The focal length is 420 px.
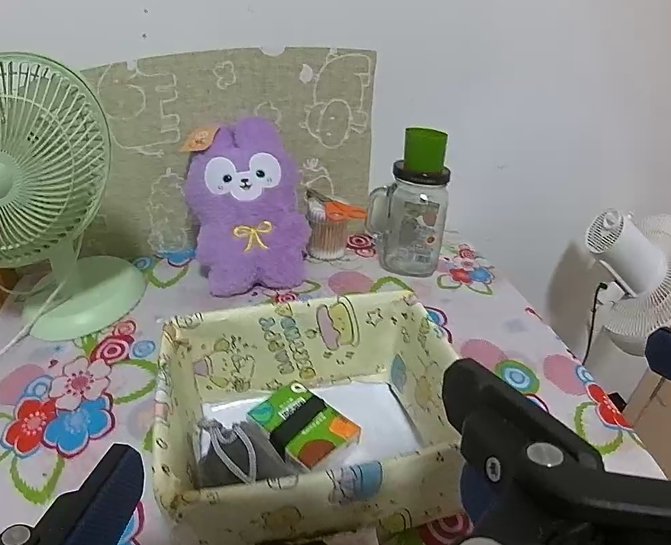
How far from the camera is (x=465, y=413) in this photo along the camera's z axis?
0.324 ft

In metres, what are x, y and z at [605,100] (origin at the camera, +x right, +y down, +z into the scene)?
(0.521, -0.350, 0.643)

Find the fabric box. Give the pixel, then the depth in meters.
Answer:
(315,505), 0.184 meters

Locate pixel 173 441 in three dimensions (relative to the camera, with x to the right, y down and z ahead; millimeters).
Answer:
(-92, 94, 212)

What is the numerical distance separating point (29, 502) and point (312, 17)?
2.019ft

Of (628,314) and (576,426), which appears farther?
(628,314)

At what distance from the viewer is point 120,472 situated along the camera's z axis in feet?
0.28

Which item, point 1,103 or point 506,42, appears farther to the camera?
point 506,42

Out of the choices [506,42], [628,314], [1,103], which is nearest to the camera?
[1,103]

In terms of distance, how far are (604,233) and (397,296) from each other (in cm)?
53.0

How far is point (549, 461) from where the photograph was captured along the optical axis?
6.0cm

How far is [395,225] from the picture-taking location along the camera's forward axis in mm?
527

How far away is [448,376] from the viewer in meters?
0.11

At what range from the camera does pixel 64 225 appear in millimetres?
344

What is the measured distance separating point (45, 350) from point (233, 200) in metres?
0.28

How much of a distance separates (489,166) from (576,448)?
668mm

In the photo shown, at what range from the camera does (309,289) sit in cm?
51.2

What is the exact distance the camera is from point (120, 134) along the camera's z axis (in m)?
0.49
